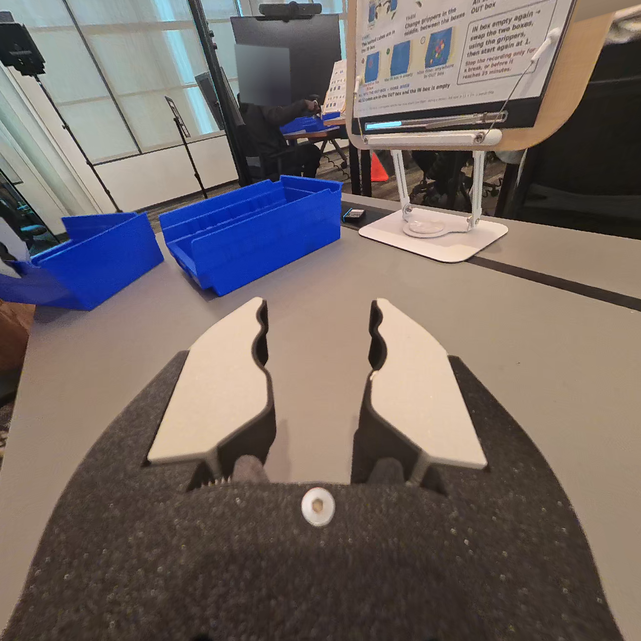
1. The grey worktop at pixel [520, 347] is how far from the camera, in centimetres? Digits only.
27
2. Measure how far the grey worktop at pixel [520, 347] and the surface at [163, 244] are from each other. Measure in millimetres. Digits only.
764
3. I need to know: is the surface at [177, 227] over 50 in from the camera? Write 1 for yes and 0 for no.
0
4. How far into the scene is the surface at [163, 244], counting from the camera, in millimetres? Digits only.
686
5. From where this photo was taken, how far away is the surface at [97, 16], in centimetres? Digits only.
339
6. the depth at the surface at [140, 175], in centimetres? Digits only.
422
